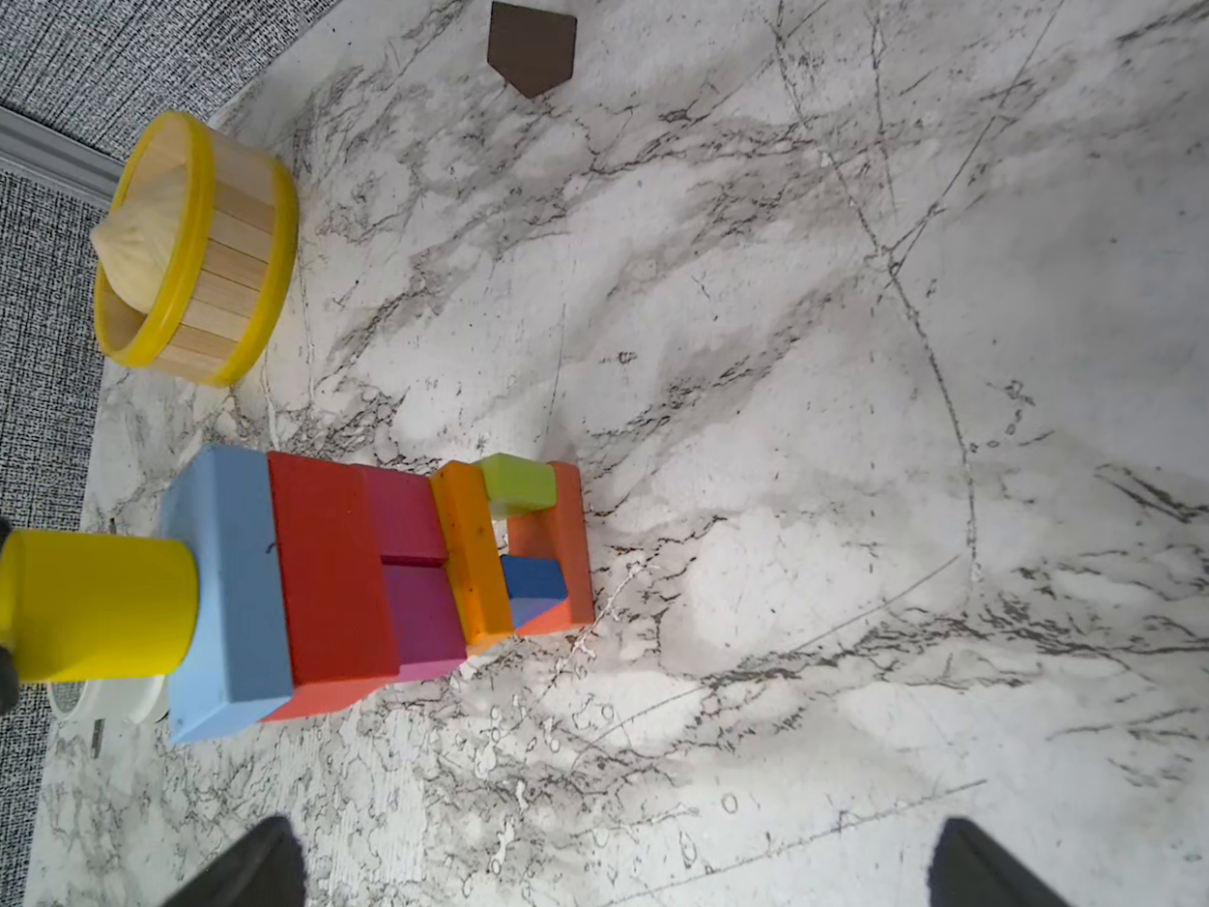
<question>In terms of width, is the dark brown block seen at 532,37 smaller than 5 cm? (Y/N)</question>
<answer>Y</answer>
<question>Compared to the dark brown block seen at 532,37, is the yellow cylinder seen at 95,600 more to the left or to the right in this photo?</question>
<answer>left</answer>
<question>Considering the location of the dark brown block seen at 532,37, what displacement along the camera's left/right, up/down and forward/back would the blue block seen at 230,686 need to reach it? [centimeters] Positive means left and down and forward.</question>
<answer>-4.3, -23.0, 15.7</answer>
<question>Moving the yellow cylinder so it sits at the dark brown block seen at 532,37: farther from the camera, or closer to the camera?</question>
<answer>farther</answer>
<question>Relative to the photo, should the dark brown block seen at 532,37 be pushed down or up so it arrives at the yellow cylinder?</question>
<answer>down</answer>
